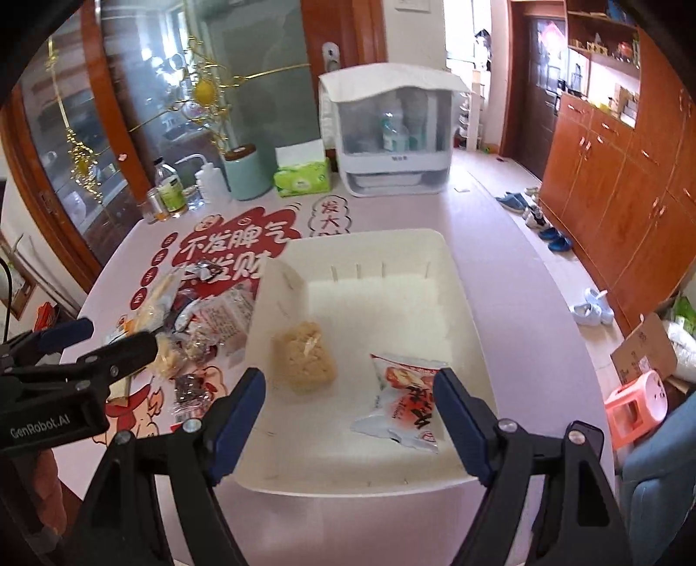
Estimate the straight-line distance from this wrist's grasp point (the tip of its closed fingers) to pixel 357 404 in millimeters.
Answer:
190

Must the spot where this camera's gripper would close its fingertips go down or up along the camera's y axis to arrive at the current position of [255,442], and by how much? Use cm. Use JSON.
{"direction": "down", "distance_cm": 11.1}

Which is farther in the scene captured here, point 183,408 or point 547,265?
point 547,265

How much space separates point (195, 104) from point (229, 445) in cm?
81.1

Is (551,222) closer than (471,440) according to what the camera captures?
No

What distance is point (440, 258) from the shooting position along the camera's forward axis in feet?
1.157

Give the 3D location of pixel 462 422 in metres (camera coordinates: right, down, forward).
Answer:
(0.040, 0.044, 0.081)

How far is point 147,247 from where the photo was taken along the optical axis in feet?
1.934

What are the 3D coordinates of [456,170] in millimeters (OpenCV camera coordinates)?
(307, -366, 649)

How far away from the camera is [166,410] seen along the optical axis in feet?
0.994

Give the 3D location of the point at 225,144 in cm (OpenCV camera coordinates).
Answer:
(-35.3, -44.5, 61.0)

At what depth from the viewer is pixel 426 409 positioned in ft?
0.785

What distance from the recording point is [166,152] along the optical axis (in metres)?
0.584

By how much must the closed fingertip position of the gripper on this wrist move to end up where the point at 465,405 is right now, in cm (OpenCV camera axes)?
(4.1, 0.2, -4.5)

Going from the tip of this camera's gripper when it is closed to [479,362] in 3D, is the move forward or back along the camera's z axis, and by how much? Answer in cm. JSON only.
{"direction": "forward", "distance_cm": 10.5}

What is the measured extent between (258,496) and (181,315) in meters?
0.299

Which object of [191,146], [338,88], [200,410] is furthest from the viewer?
[191,146]

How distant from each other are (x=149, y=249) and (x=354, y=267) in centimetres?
59.7

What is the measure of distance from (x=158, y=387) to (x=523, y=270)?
2.140 feet

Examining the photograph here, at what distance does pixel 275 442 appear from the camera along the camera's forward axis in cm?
27.4

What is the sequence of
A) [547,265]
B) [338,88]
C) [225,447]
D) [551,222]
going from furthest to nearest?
[551,222] > [547,265] > [338,88] > [225,447]

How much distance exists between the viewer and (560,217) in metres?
1.447

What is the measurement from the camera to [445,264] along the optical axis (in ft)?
1.095

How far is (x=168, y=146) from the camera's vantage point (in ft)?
1.874

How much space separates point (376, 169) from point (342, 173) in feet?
0.257

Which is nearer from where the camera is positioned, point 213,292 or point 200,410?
point 200,410

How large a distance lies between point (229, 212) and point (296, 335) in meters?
0.468
